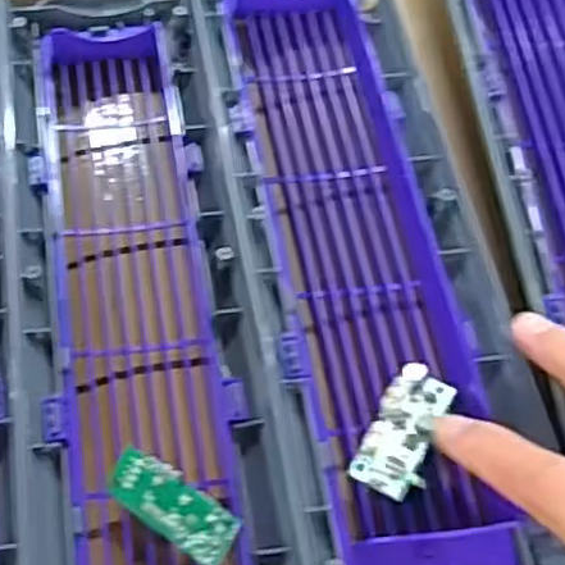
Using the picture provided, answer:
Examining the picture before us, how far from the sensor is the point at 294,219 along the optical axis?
31.3 cm

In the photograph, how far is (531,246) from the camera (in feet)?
1.01

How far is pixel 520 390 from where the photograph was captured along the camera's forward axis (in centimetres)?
28.6

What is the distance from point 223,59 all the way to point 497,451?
18.4 centimetres

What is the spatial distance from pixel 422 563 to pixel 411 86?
0.18 meters

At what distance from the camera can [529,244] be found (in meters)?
0.31

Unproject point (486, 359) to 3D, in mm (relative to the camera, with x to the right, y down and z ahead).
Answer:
(66, 25, 294)

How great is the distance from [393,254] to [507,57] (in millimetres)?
101

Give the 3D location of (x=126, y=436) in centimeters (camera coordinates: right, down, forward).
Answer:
(-5.6, 5.4, 29.3)

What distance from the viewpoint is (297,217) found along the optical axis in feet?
1.03

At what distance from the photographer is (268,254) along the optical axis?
30.2 centimetres

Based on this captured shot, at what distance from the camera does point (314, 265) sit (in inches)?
12.08

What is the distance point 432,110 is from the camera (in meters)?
0.33

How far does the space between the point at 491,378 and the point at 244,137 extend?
12.5 centimetres

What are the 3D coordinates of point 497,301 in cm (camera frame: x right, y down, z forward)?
(7.1, 0.5, 29.6)

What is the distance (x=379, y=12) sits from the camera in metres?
0.36
